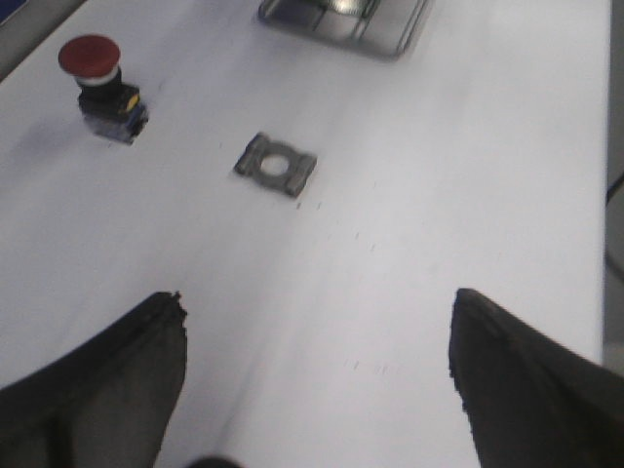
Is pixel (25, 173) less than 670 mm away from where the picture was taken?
yes

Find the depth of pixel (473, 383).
102 mm from the camera.

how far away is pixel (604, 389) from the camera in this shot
Depth: 70 mm.

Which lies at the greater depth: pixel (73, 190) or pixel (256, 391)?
Pixel (73, 190), by depth.

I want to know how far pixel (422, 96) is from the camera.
Approximately 413 mm.

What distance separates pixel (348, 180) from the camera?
Estimated at 363 mm.

